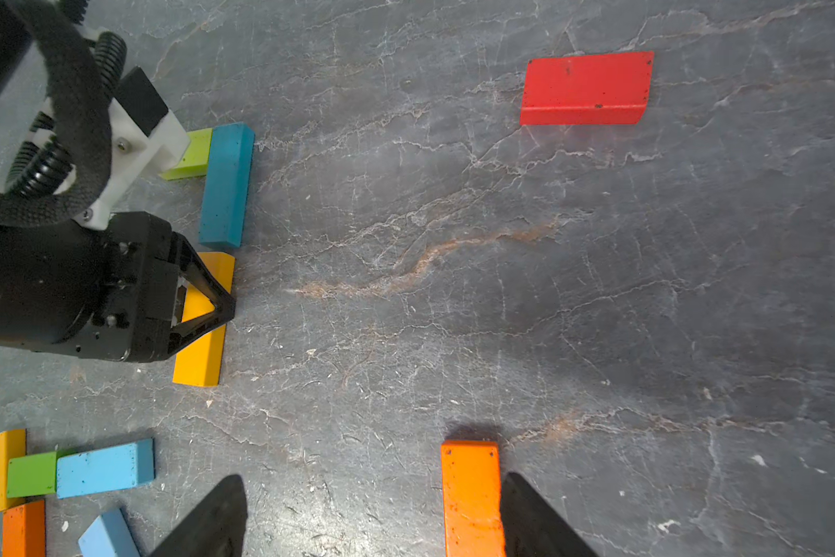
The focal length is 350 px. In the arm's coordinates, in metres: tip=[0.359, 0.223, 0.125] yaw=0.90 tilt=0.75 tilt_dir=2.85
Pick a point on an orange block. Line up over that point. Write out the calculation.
Orange block: pixel (473, 532)
Where the gripper would land: (440, 444)
Error right in the image ≈ 0.016 m
Error up in the image ≈ -0.037 m
Image right, in the arm's axes = (cos(yaw), sin(yaw)) = (cos(0.90), sin(0.90)) = (0.622, 0.783)
Image up, in the arm's axes = (-sin(yaw), cos(yaw)) = (-0.783, 0.622)
Move = error right × image right + error up × image up = 0.016 × (0.622, 0.783) + (-0.037) × (-0.783, 0.622) = (0.039, -0.010) m
Goal = tip + move = (0.359, 0.223) + (0.039, -0.010) = (0.398, 0.213) m
Distance to move = √(0.039² + (-0.010)²) = 0.040 m
Already lined up (within 0.02 m)? 0.040 ≥ 0.02, so no
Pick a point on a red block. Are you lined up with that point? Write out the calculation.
Red block: pixel (585, 85)
Where the gripper would land: (440, 444)
Error right in the image ≈ 0.088 m
Error up in the image ≈ 0.178 m
Image right, in the arm's axes = (cos(yaw), sin(yaw)) = (cos(0.90), sin(0.90)) = (0.622, 0.783)
Image up, in the arm's axes = (-sin(yaw), cos(yaw)) = (-0.783, 0.622)
Move = error right × image right + error up × image up = 0.088 × (0.622, 0.783) + 0.178 × (-0.783, 0.622) = (-0.085, 0.180) m
Goal = tip + move = (0.359, 0.223) + (-0.085, 0.180) = (0.274, 0.403) m
Distance to move = √((-0.085)² + 0.180²) = 0.199 m
Lined up (within 0.02 m)? 0.199 ≥ 0.02, so no
